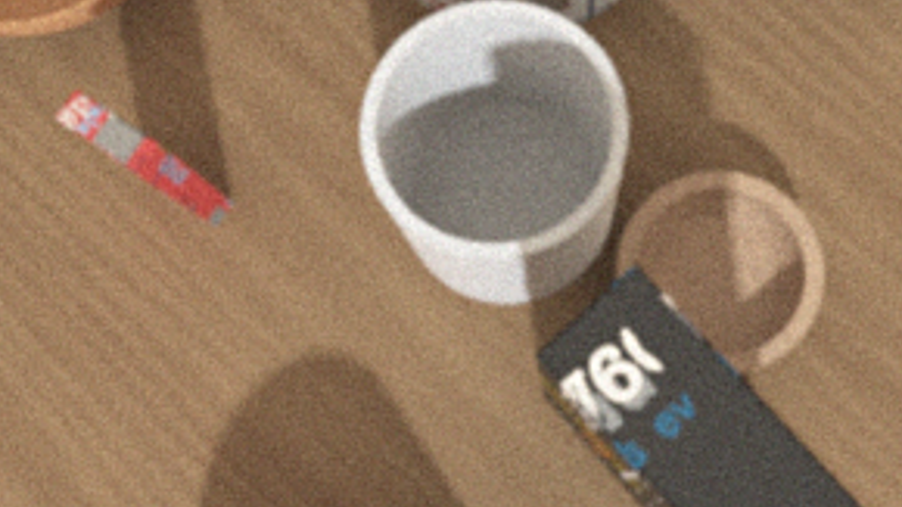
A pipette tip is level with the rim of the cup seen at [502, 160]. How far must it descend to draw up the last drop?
2.5in.
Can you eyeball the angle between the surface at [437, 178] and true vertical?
90 deg.
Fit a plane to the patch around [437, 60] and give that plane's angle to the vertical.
0 deg.
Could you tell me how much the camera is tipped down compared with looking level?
78 deg.
